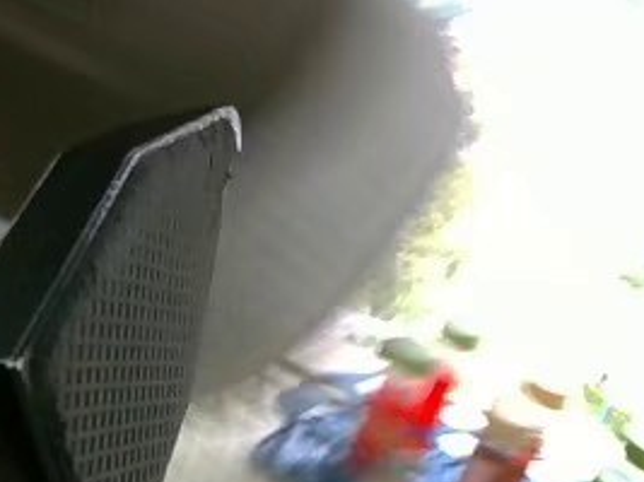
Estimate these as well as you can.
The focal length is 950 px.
I'm checking: the spot at (141,268) further than 53 mm from the camera?
=> yep
Please determine how far apart the spot at (126,237) and the spot at (172,189) are. [mm] Number only.
=> 12
How far from the camera would you say the spot at (126,237) is? [mm] Number only.
=> 79
Estimate the camera's range to the spot at (172,189). [mm] Number only.
=> 90
What distance separates the spot at (73,350) from the spot at (71,341)? [mm] Number only.
=> 1
How far from the spot at (121,213) is the spot at (141,268)? [mm] Number only.
=> 6
Depth estimate for the spot at (138,442), please. [mm] Number only.
=> 85
